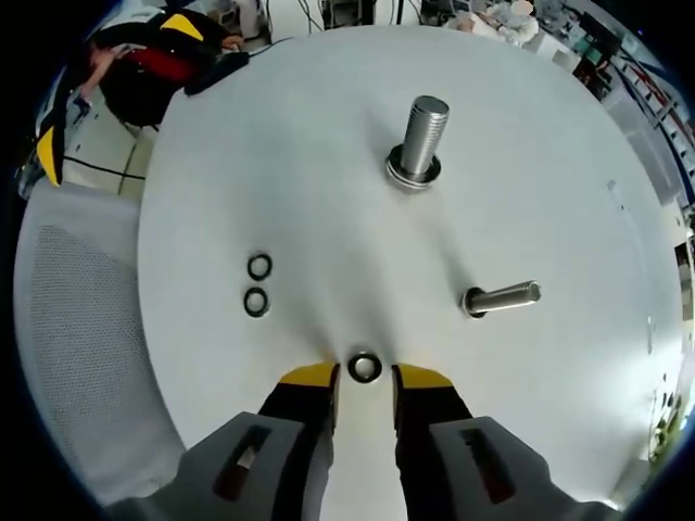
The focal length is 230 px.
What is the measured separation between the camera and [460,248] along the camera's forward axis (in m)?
0.14

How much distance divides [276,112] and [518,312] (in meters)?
0.27

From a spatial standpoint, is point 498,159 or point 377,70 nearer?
point 498,159

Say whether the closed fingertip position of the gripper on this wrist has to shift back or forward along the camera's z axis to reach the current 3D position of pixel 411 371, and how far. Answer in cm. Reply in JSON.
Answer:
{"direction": "back", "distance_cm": 2.6}

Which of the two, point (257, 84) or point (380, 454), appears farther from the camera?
point (257, 84)

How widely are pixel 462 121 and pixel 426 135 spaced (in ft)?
0.39

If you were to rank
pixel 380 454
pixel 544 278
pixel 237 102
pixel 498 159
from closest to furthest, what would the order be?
pixel 380 454
pixel 544 278
pixel 498 159
pixel 237 102

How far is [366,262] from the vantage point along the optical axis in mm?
140

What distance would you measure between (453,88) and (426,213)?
0.18 metres

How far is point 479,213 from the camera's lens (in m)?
0.15

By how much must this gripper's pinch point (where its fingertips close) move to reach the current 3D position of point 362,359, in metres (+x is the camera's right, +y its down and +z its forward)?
(0.000, -0.007, 0.001)

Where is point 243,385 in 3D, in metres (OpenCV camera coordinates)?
(-0.073, 0.078, 0.123)

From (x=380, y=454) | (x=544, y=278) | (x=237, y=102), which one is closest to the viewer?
(x=380, y=454)

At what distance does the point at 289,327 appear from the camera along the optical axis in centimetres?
13.2

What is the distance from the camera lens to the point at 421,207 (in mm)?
149

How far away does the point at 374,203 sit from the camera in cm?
15.0

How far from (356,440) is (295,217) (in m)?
0.15

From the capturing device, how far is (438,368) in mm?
124

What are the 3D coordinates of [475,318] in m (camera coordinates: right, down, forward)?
(0.075, 0.033, 0.128)

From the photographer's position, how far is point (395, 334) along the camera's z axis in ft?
0.42

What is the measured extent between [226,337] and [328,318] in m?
0.07

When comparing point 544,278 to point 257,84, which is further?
point 257,84

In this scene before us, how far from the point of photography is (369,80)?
189 millimetres

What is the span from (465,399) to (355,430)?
0.235 feet

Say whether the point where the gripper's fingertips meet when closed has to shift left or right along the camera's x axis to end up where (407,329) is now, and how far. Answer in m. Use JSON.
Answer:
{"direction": "right", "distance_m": 0.027}

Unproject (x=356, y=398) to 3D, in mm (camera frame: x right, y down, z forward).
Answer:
(1, 79, 121)

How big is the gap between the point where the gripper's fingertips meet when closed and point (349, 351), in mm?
15
